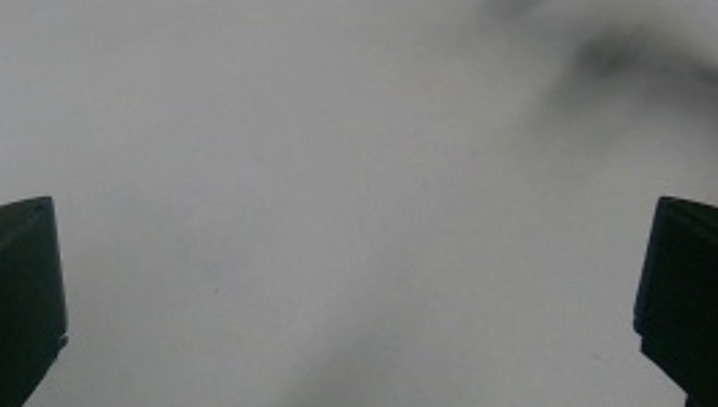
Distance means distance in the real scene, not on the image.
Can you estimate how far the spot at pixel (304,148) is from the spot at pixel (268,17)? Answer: around 3.7 inches
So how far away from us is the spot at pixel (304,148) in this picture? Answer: around 9.6 inches
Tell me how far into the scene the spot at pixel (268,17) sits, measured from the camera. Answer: around 11.7 inches
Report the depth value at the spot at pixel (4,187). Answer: around 7.3 inches
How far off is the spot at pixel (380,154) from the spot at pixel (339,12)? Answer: around 4.2 inches
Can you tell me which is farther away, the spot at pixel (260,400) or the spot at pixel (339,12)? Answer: the spot at pixel (339,12)
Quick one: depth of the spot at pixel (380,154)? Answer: around 10.1 inches
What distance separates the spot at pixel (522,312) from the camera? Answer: around 8.9 inches
